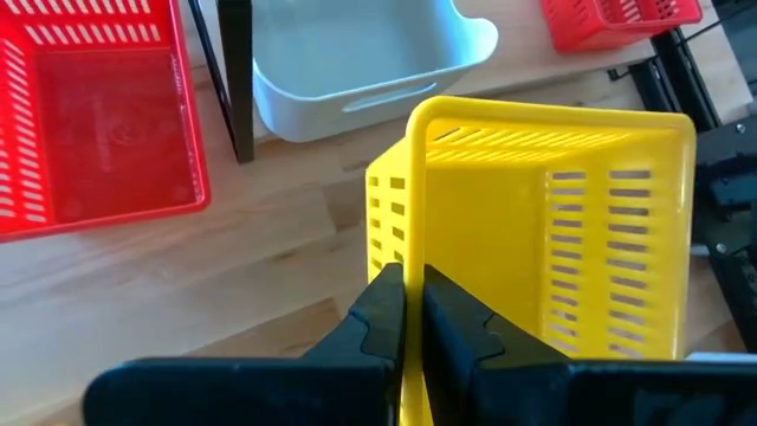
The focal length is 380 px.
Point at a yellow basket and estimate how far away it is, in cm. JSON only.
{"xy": [529, 195], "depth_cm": 16.9}
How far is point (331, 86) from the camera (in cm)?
27.2
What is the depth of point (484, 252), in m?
0.17
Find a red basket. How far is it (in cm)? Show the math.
Position in the image: (593, 24)
Edges: (549, 26), (675, 26)
Size in the image = 675 - 549 = 126 px
Real size: about 10.1 cm
Depth = focal length * real size / size in the image = 380 * 10.1 / 126 = 30.5 cm
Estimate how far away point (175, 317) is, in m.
0.26
